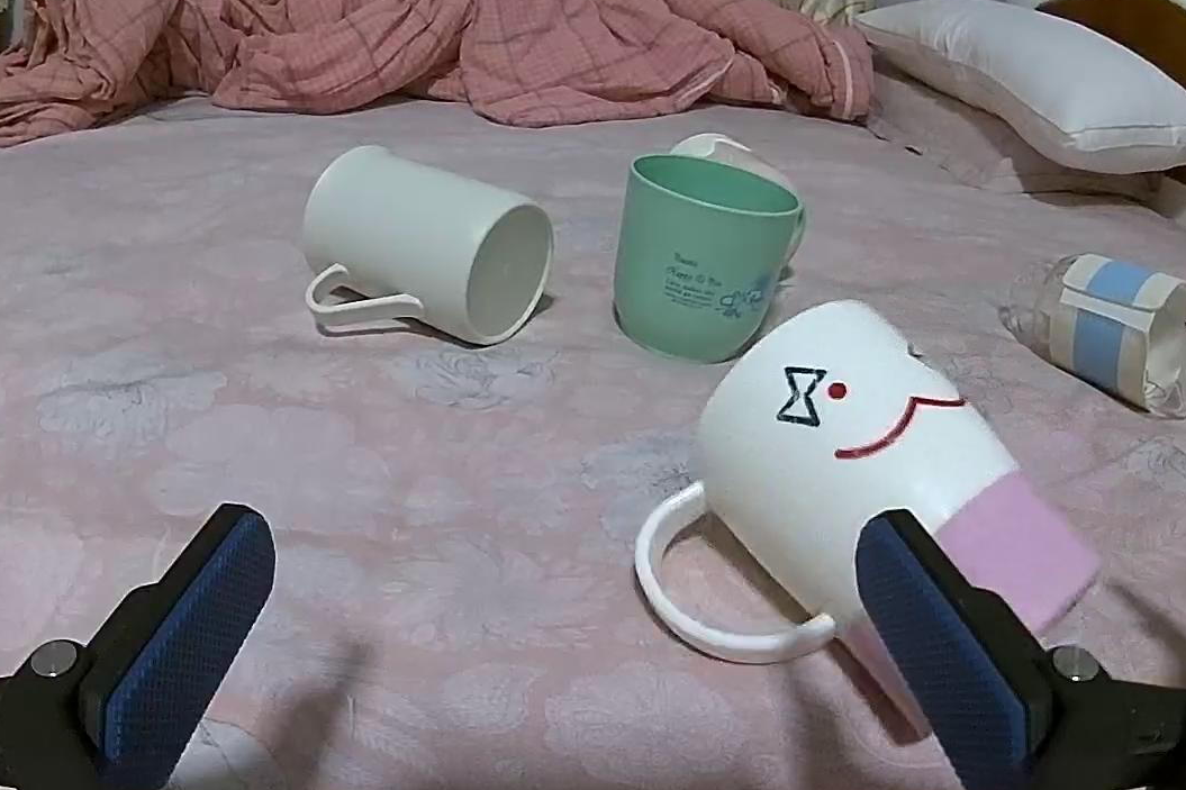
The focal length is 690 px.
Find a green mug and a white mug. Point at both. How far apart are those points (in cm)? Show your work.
Green mug: at (709, 233), depth ~ 31.0 cm
White mug: at (453, 253), depth ~ 30.4 cm
Gap across the image ~ 11.6 cm
Depth gap = 31.0 - 30.4 = 0.6 cm
Total distance = sqrt(gap across the image**2 + depth gap**2) = sqrt(11.6**2 + 0.6**2) = 11.6 cm
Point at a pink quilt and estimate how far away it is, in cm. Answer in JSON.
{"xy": [347, 19], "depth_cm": 88.5}
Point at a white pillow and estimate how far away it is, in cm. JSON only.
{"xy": [1078, 96], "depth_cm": 66.5}
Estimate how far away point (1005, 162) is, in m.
0.814
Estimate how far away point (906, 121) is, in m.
1.033
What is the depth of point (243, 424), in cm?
24.3
